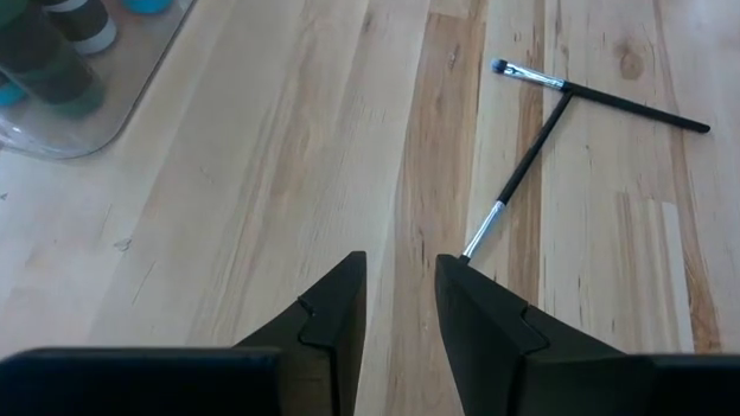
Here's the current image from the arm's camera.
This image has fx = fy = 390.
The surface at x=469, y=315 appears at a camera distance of 8.0 cm.
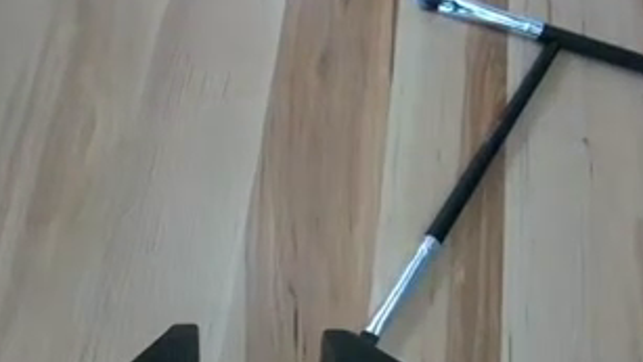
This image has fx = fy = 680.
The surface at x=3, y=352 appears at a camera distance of 18.5 cm.
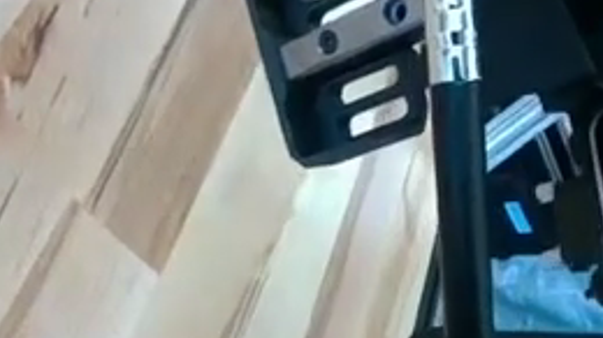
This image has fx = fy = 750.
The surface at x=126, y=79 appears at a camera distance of 26.6 cm.
